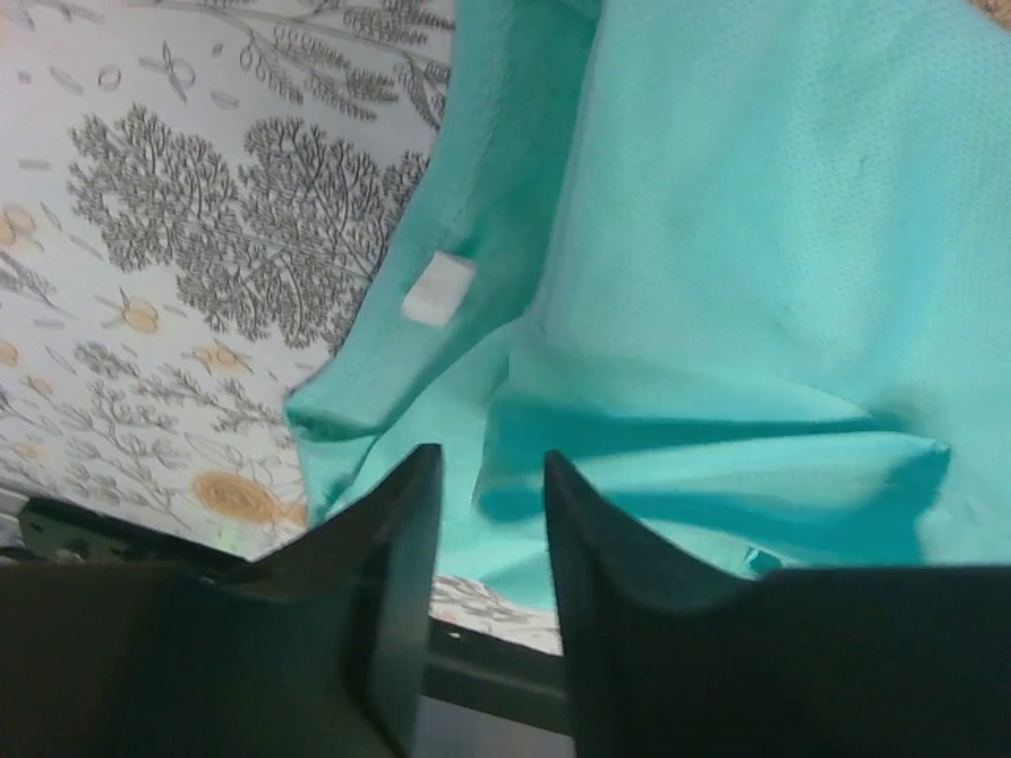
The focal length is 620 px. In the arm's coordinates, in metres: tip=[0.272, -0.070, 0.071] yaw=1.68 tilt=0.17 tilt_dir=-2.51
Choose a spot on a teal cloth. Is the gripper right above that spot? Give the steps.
Teal cloth: pixel (729, 213)
Spot straight below the gripper: (504, 327)
Gap right in the picture ≈ 0.057 m
Gap up in the picture ≈ 0.041 m
Picture right, in the arm's axes = (cos(yaw), sin(yaw)) = (cos(1.68), sin(1.68)) = (-0.109, 0.994)
Picture up, in the arm's axes = (-sin(yaw), cos(yaw)) = (-0.994, -0.109)
Move = gap right × picture right + gap up × picture up = 0.057 × (-0.109, 0.994) + 0.041 × (-0.994, -0.109) = (-0.047, 0.052) m
New position = tip + move = (0.272, -0.070) + (-0.047, 0.052) = (0.225, -0.018) m
Length of the move = √((-0.047)² + 0.052²) = 0.070 m
Lined up (within 0.02 m)? 0.070 ≥ 0.02, so no
